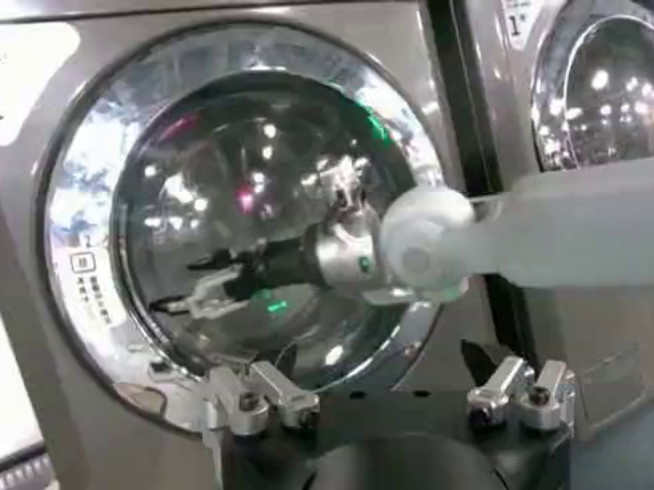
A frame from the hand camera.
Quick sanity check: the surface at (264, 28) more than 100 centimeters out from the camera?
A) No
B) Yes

A

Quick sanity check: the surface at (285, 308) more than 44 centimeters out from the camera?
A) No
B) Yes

B

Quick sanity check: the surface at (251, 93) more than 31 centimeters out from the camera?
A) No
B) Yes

B

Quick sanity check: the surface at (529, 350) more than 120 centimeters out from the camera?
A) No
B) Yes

A

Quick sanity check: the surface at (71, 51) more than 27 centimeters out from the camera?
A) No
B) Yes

B

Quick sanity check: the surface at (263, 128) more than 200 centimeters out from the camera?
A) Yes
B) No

B

